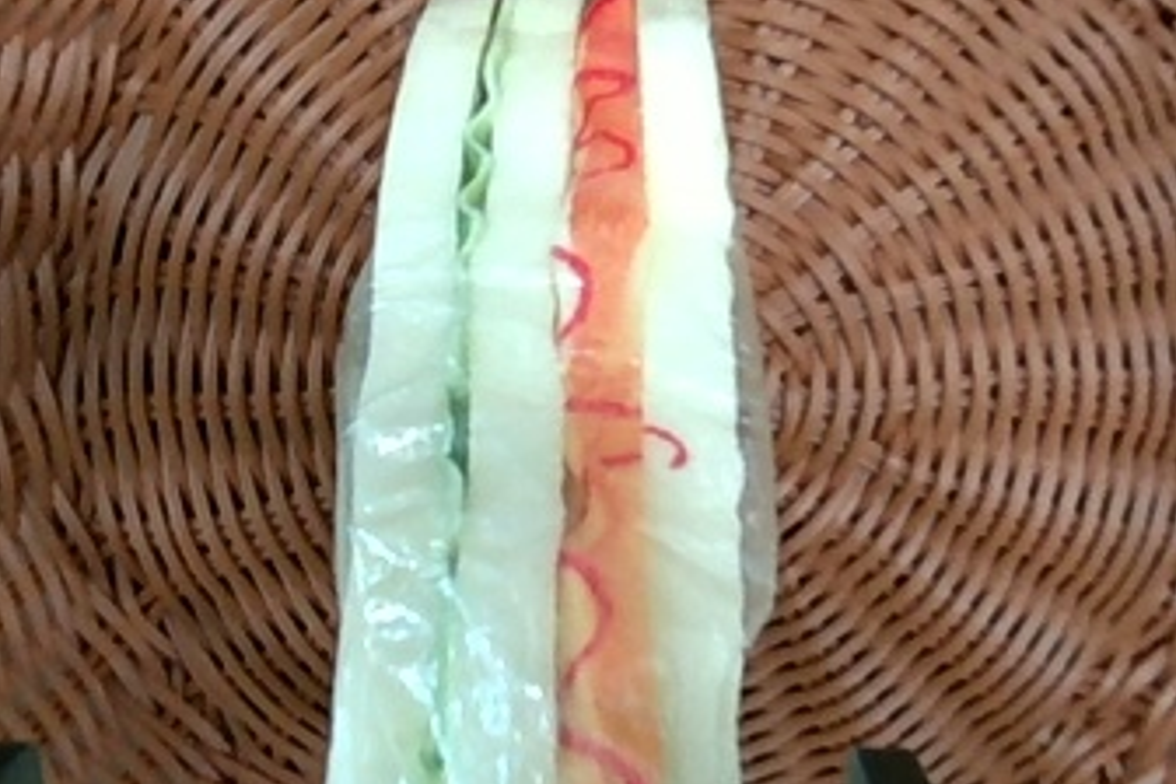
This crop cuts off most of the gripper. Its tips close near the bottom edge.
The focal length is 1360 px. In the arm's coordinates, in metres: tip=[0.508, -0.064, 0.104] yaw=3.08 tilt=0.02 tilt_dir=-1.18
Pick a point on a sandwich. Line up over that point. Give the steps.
Sandwich: pixel (547, 523)
Spot straight below the gripper: (454, 767)
Gap right in the picture ~ 0.011 m
Gap up in the picture ~ 0.030 m
Picture right, in the arm's axes = (cos(yaw), sin(yaw)) = (cos(3.08), sin(3.08)) = (-0.998, 0.062)
Picture up, in the arm's axes = (-sin(yaw), cos(yaw)) = (-0.062, -0.998)
Move = gap right * picture right + gap up * picture up = 0.011 * (-0.998, 0.062) + 0.030 * (-0.062, -0.998) = (-0.013, -0.029) m
Goal = tip + move = (0.508, -0.064) + (-0.013, -0.029) = (0.495, -0.093) m
Length of the move = sqrt((-0.013)**2 + (-0.029)**2) = 0.032 m
Lined up before moving (within 0.02 m)? 0.032 >= 0.02, so no
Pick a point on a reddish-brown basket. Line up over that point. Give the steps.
Reddish-brown basket: pixel (1174, 176)
Spot straight below the gripper: (454, 767)
Gap right in the picture ~ 0.123 m
Gap up in the picture ~ 0.067 m
Picture right, in the arm's axes = (cos(yaw), sin(yaw)) = (cos(3.08), sin(3.08)) = (-0.998, 0.062)
Picture up, in the arm's axes = (-sin(yaw), cos(yaw)) = (-0.062, -0.998)
Move = gap right * picture right + gap up * picture up = 0.123 * (-0.998, 0.062) + 0.067 * (-0.062, -0.998) = (-0.127, -0.059) m
Goal = tip + move = (0.508, -0.064) + (-0.127, -0.059) = (0.381, -0.123) m
Length of the move = sqrt((-0.127)**2 + (-0.059)**2) = 0.140 m
Lined up before moving (within 0.02 m)? 0.140 >= 0.02, so no
